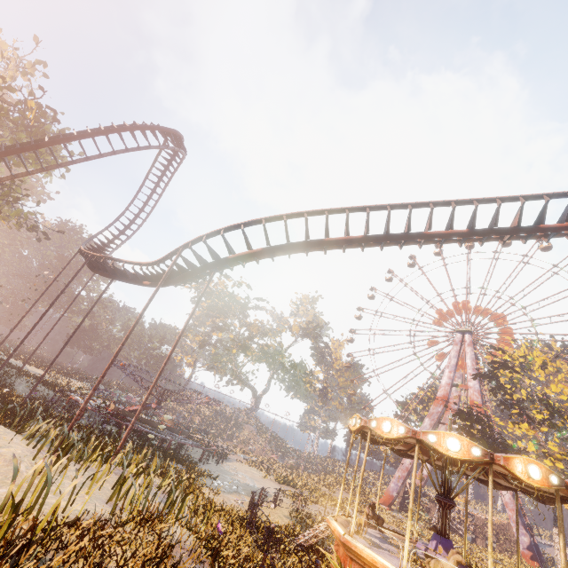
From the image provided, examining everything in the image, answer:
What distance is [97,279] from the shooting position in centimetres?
7062

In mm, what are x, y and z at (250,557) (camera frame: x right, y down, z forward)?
(-990, 8142, 8445)

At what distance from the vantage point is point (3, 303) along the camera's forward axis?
75250 mm

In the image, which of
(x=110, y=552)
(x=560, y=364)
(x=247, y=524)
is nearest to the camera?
(x=110, y=552)

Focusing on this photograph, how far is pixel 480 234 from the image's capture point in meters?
12.3

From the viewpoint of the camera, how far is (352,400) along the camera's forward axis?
72.9 meters

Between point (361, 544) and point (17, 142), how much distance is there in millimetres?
28346

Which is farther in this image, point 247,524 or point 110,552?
point 247,524

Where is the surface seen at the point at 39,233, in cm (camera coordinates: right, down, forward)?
(-6549, -1343, 7606)

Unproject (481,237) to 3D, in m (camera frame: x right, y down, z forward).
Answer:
(9.47, -2.23, 13.62)

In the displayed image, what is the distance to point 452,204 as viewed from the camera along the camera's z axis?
12266 millimetres

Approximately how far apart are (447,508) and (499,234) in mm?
11055

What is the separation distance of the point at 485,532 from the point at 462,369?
19.6 m

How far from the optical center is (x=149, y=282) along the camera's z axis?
1794cm

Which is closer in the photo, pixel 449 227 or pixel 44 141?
pixel 449 227

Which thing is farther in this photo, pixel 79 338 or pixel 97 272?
pixel 79 338

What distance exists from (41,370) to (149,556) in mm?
36345

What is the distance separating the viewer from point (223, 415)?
1939 inches

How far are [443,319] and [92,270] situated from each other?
2114 inches

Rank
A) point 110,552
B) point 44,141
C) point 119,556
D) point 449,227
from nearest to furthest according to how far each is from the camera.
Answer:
point 110,552 → point 119,556 → point 449,227 → point 44,141

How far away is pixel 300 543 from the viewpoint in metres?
11.1

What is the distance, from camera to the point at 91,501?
6914 mm

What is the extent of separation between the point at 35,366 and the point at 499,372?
48.6 m
